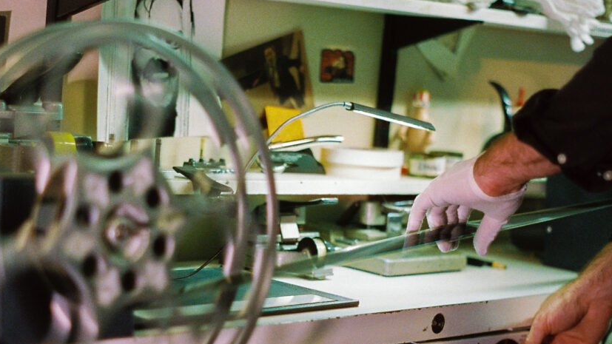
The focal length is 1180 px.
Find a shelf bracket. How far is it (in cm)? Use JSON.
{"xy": [389, 56], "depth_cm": 213.4}
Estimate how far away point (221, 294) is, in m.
1.253
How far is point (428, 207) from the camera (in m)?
1.647
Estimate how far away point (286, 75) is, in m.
2.010
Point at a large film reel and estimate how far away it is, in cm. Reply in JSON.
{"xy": [86, 237], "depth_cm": 117.3}
